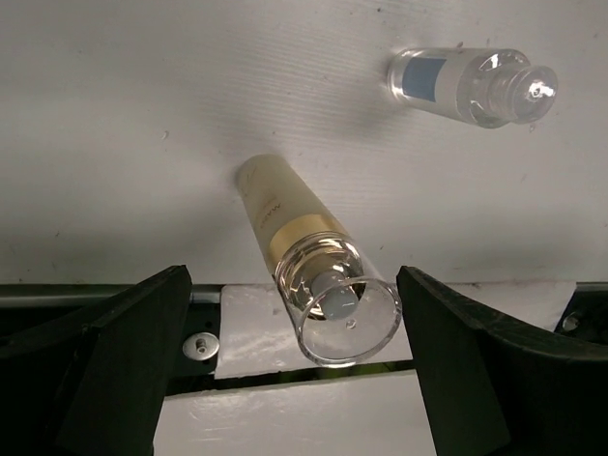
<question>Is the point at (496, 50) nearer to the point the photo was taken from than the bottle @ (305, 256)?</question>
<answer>No.</answer>
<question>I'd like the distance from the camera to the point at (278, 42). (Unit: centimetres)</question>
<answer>Approximately 24.4 centimetres.</answer>
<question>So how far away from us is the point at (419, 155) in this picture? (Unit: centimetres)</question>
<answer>Approximately 30.7 centimetres.</answer>
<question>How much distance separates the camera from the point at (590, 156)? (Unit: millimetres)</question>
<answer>Approximately 359 millimetres.</answer>
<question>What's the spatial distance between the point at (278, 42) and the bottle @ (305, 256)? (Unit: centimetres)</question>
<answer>Approximately 16.1 centimetres.</answer>
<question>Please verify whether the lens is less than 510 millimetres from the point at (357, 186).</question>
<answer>Yes.</answer>
